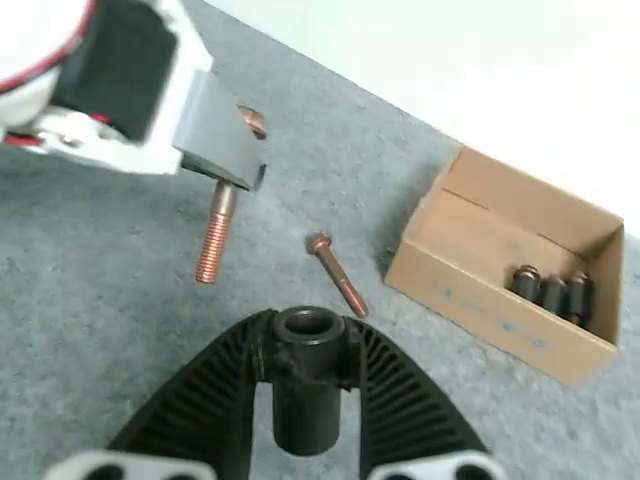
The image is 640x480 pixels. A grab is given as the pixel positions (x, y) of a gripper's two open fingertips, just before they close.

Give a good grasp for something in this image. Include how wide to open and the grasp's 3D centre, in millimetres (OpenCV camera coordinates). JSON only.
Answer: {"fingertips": [[315, 270], [343, 260]], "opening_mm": 26, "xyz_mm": [-2, 19, 346]}

